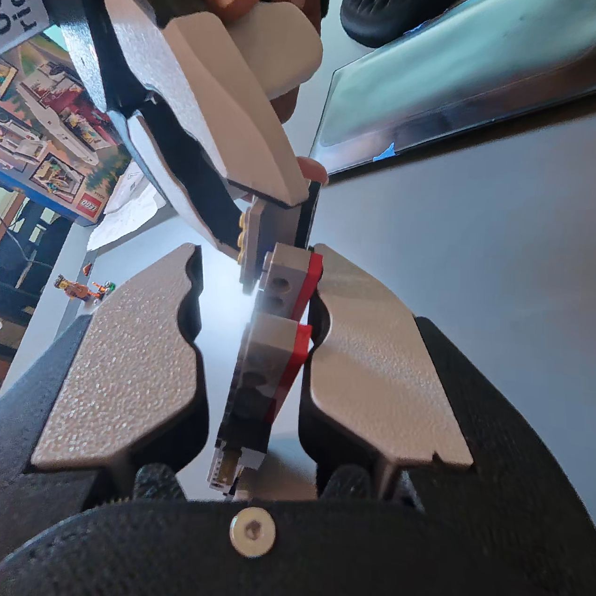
Compute the depth of the spot at pixel (575, 282) in camera coordinates. Tell me briefly. Roughly 6.0 inches from the viewpoint.
Compute the depth of the spot at pixel (584, 394) in camera coordinates. Tell me briefly. Roughly 5.4 inches from the viewpoint.
Compute the depth of the spot at pixel (327, 314) in camera coordinates. Tell me briefly. Roughly 3.8 inches from the viewpoint.
Compute the depth of the spot at pixel (385, 270) in camera coordinates. Tell me briefly. Roughly 8.0 inches from the viewpoint.
Compute the depth of the spot at pixel (50, 427) in camera coordinates. Tell me briefly. Roughly 2.5 inches from the viewpoint.
Compute the depth of the spot at pixel (266, 247) in camera coordinates. Tell me briefly. Roughly 4.4 inches from the viewpoint.
What depth would a depth sensor at the camera report for the spot at pixel (427, 561)? Tell me briefly. I'd say 2.1 inches.
Measure how far the spot at pixel (327, 314) and the spot at pixel (584, 394) are from each other. Tell me briefly. Roughly 3.8 inches.
